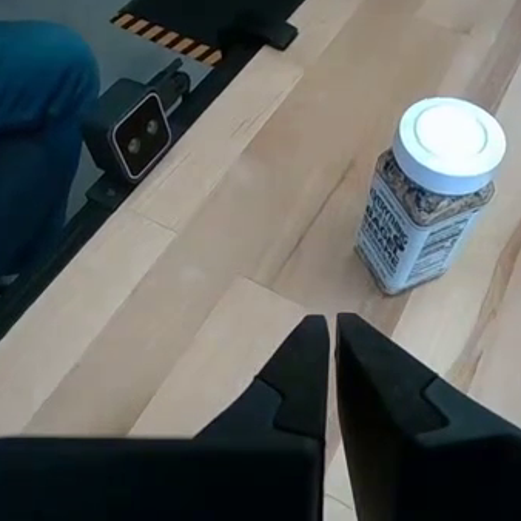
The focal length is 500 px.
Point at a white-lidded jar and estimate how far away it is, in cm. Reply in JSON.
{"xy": [430, 191], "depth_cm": 20.6}
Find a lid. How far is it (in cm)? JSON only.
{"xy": [449, 150], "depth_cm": 20.1}
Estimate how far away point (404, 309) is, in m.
0.282
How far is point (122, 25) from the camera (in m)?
1.724
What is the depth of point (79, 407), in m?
0.253
